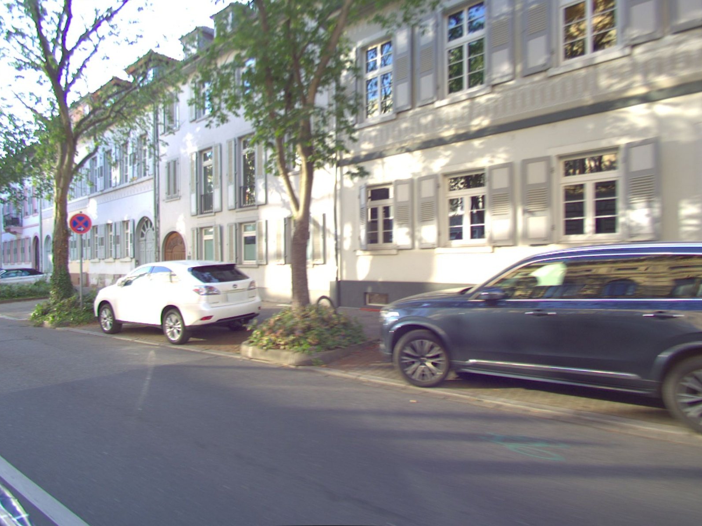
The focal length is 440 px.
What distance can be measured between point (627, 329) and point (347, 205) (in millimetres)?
9024

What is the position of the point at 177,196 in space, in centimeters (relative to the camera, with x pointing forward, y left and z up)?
(1900, 766, 286)

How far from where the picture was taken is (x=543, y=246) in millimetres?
9165

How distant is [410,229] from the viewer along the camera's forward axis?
37.0 feet

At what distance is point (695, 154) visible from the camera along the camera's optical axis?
769 cm

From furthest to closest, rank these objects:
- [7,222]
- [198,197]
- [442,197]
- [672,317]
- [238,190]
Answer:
1. [7,222]
2. [198,197]
3. [238,190]
4. [442,197]
5. [672,317]

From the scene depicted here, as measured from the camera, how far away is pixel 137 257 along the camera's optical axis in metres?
22.1

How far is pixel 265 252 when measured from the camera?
15.1 meters

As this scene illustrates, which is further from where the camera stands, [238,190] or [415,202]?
[238,190]

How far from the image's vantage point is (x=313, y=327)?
7.34 metres

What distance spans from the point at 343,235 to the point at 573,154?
6.20 metres

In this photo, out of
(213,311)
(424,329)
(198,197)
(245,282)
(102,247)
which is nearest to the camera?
(424,329)

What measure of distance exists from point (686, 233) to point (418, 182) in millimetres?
5466

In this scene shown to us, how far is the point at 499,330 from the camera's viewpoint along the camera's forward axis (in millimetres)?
5114

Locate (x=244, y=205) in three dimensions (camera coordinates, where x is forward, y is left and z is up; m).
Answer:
(16.55, 4.07, 2.12)

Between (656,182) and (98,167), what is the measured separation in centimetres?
2682

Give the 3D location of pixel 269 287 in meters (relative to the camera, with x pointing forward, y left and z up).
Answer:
(14.86, 2.79, -0.82)

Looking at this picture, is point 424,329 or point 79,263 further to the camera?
point 79,263

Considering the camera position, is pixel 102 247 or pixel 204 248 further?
pixel 102 247

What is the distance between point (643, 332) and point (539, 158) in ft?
19.0

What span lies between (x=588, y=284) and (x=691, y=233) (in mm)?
3338

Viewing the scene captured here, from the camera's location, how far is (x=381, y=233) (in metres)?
14.4

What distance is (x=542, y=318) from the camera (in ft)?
15.8
